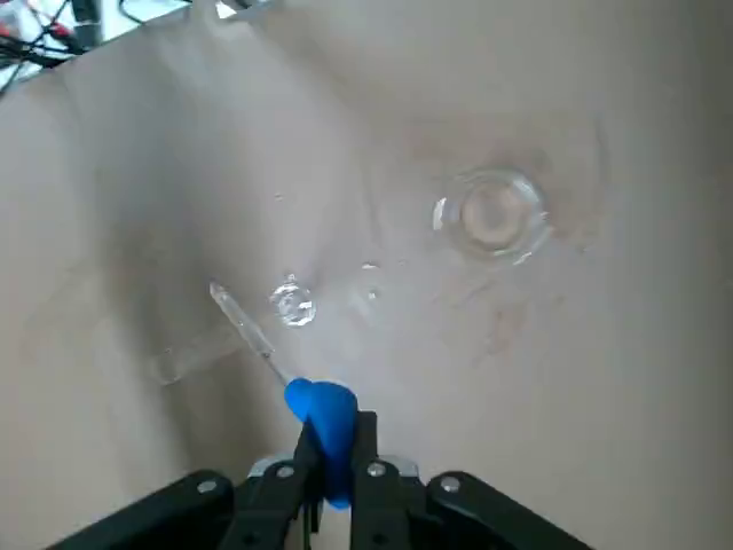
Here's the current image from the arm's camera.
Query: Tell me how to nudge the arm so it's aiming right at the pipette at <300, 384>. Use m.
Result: Left: 0.014 meters, up: 0.019 meters.
